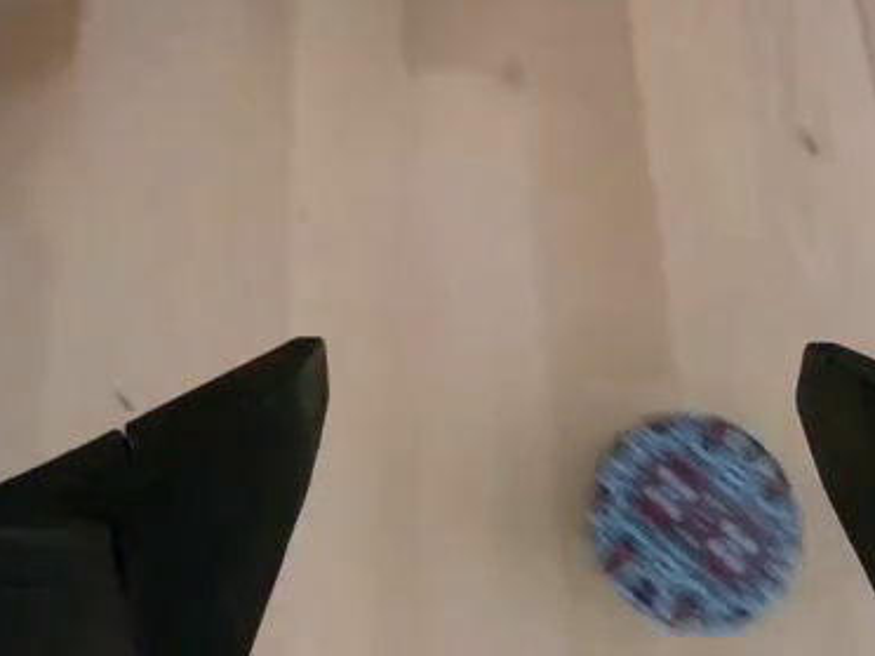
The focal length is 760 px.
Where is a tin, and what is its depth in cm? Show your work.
Location: (695, 513)
Opposite edges: (589, 524), (800, 524)
Apparent size = 800 - 589 = 211 px
Actual size ≈ 6.3 cm
Distance = focal length · actual size / apparent size = 760 · 6.3 / 211 = 22.7 cm
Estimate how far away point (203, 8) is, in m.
0.330
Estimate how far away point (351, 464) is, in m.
0.274
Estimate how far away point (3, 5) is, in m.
0.334
